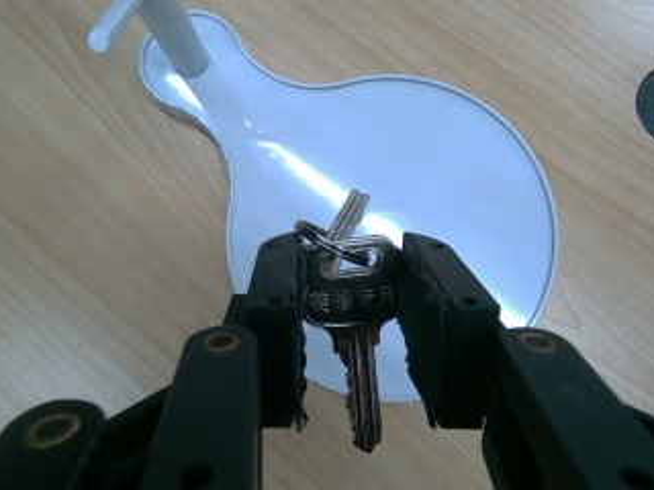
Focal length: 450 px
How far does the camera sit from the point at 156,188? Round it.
The point at 156,188 sits about 25cm away.
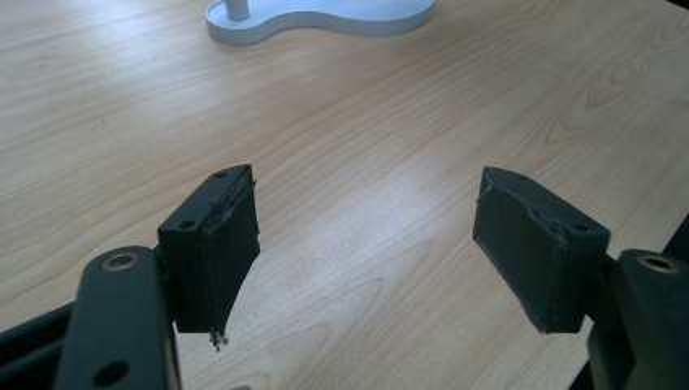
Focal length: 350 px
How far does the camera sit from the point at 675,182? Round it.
The point at 675,182 sits about 26cm away.
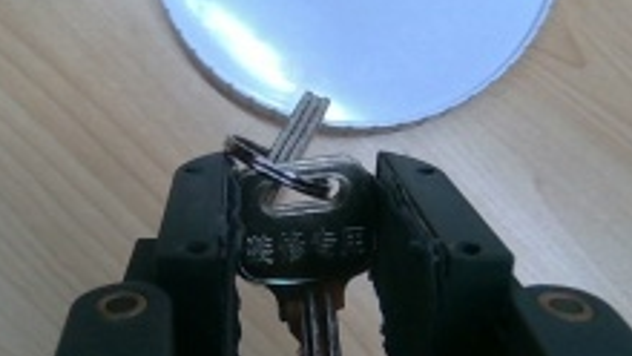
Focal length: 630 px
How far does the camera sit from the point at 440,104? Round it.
The point at 440,104 sits about 25cm away.
